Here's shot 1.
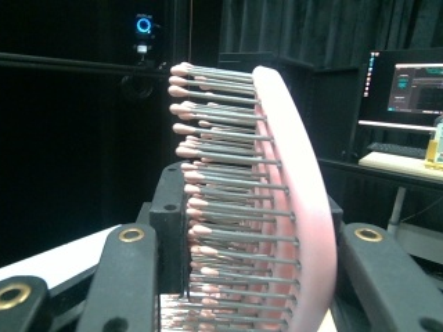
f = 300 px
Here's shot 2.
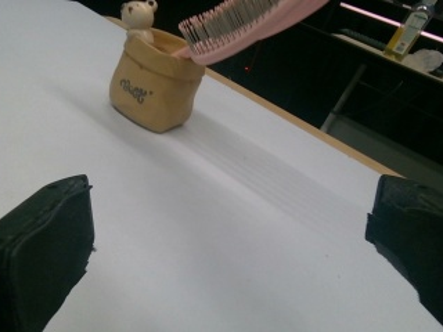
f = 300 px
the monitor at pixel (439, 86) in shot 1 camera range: 128 centimetres
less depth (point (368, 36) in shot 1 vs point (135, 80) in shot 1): point (135, 80) in shot 1
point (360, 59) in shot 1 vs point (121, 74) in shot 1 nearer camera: point (121, 74) in shot 1
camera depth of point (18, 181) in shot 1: 107 centimetres
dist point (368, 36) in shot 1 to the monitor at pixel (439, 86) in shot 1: 66 centimetres
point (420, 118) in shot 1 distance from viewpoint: 134 centimetres
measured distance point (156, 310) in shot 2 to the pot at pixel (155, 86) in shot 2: 18 centimetres
